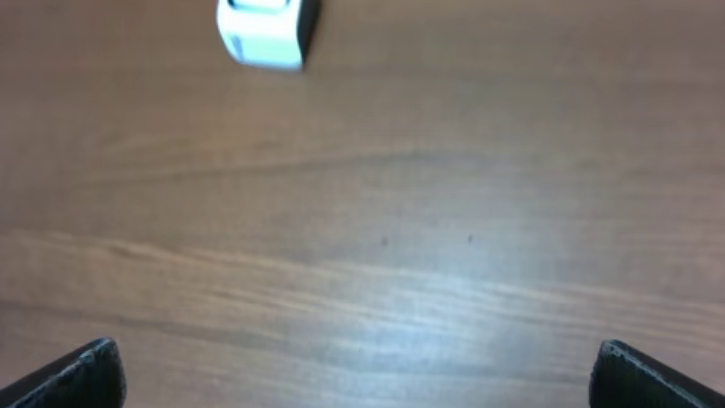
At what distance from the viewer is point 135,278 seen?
0.481 metres

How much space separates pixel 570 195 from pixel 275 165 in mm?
285

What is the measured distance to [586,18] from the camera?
0.499 metres

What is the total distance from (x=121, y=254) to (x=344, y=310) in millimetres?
240

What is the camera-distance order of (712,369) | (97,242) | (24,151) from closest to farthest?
(712,369)
(97,242)
(24,151)

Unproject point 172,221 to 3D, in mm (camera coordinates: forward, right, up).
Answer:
(495, -195, -18)

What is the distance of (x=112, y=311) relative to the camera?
1.549 feet

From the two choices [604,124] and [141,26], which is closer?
[604,124]

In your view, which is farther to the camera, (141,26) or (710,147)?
(141,26)

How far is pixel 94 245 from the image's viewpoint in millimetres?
500

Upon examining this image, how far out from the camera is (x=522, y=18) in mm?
510

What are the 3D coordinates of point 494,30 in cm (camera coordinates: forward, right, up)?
(51.0, 14.0, 18.5)

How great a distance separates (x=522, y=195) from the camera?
0.448 meters

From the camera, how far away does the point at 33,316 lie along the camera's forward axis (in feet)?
1.590

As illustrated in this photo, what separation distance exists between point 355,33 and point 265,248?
25.9cm

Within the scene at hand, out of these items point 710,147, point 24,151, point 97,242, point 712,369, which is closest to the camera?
point 712,369

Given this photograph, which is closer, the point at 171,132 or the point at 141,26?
the point at 171,132

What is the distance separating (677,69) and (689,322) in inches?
9.43

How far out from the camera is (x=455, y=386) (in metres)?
0.405

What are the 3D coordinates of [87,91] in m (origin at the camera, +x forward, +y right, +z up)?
(0.571, -0.332, 0.135)

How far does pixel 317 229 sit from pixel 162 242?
0.531 ft

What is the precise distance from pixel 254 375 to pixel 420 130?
27.8 cm

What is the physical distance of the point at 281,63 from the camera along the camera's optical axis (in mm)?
527
